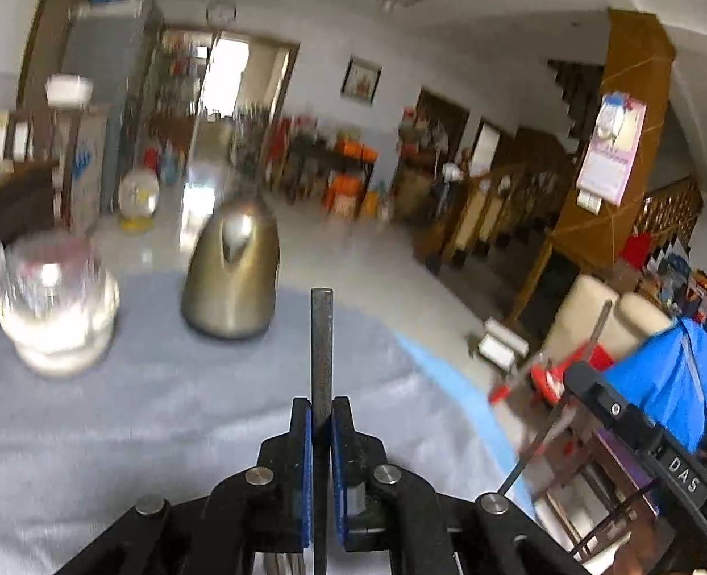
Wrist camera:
Need to know if the point at pixel 233,283 is further from the camera than the point at pixel 88,439.
=> Yep.
Is the white bowl at pixel 57,320 more than 20 cm from where the picture was taken?
=> Yep.
How far apart are the white bowl at pixel 57,320 and the point at pixel 321,343 in real space, point to point?
=> 40.0 cm.
How far is point 44,410 beyond the point at pixel 321,343 as seen from the camera?
=> 14.1 cm.
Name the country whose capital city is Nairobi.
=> Nairobi is the capital of Kenya.
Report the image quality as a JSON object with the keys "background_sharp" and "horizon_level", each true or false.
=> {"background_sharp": false, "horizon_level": false}
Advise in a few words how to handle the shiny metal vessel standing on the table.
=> Grip its handle and keep upright.
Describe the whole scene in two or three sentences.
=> A black gripper reaches over a table with a grey covering in a cluttered indoor room. Beyond the table are a pale floor, a doorway letting in bright light, and a wooden-railed staircase on the right. Various household items are piled along the walls.
